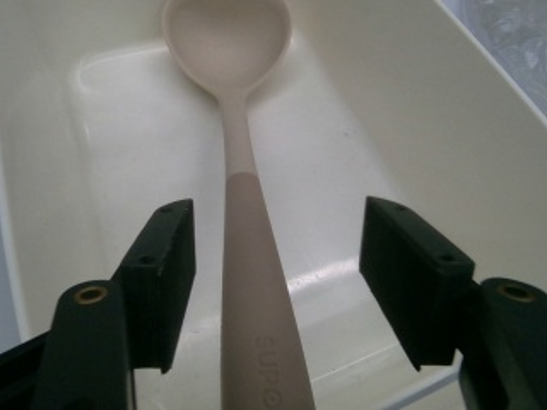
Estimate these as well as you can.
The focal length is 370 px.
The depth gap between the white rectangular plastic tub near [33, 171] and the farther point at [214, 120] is 12 centimeters.
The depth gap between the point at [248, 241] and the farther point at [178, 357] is 8 centimeters.
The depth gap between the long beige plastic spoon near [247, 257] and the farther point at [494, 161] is 9 centimeters.
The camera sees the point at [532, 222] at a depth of 17 centimeters.
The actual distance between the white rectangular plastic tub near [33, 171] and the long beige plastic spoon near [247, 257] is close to 10 centimeters.
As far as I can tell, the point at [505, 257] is 19 centimeters from the camera.
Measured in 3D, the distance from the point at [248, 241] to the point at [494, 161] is 14 centimeters.
